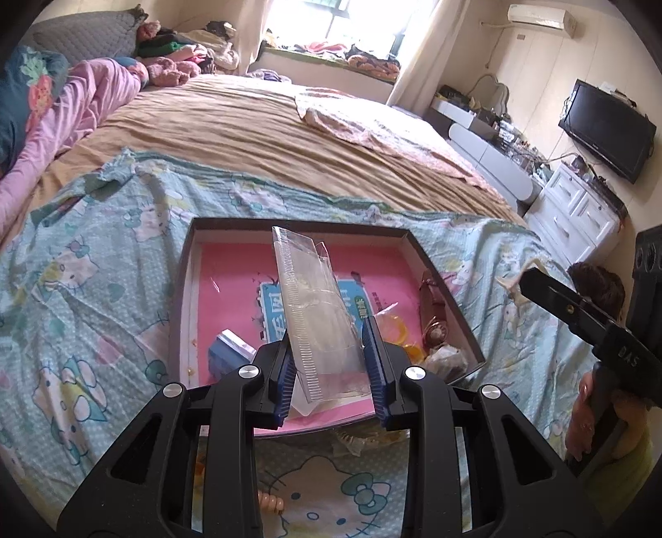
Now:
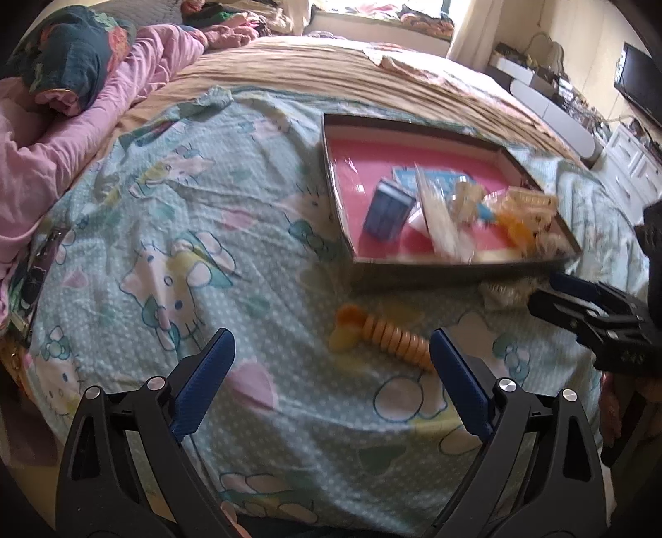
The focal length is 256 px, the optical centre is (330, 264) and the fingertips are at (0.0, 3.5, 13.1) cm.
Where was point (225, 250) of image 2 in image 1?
[99, 384]
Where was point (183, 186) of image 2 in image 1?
[71, 296]
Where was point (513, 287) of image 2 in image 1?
[364, 437]
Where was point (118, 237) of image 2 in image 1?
[26, 343]
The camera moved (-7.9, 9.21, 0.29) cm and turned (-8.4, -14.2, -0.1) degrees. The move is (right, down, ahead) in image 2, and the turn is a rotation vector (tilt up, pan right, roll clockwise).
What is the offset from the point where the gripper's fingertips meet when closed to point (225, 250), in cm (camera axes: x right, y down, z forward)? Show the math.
In image 1: (99, 384)
Lens distortion: too large to triangulate
Depth by eye ≈ 19.0 cm
Right of the camera ≈ -8.3 cm
Down from the camera ≈ -1.1 cm
From the fingertips = (right, down, depth) - fingertips = (-8.3, -1.1, 19.0) - (0.0, 3.5, 13.1) = (-8.3, -4.6, 5.9) cm
Between the fingers? no
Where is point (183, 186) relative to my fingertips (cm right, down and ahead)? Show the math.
In image 1: (71, 296)
Lens distortion: too large to triangulate
Depth by eye ≈ 23.8 cm
Right of the camera ≈ -16.2 cm
Down from the camera ≈ -8.6 cm
From the fingertips = (right, down, depth) - fingertips = (-16.2, -8.6, 23.8) - (0.0, 3.5, 13.1) = (-16.2, -12.1, 10.7) cm
Between the fingers? no
